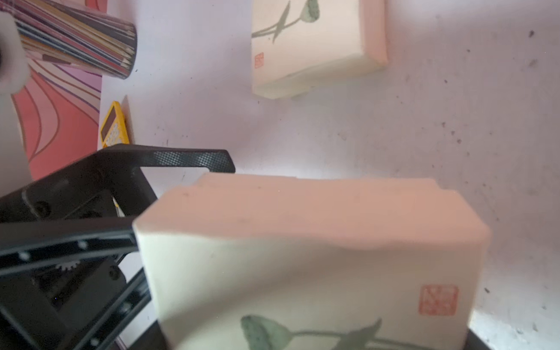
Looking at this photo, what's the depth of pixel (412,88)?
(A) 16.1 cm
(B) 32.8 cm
A
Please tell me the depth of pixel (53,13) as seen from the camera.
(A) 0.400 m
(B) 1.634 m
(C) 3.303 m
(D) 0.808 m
A
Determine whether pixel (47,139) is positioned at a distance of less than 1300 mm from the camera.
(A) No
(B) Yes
B
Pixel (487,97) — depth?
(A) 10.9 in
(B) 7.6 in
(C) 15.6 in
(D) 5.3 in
D
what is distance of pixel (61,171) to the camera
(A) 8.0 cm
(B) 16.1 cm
B
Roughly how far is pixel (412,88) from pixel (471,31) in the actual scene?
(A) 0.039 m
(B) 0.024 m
A
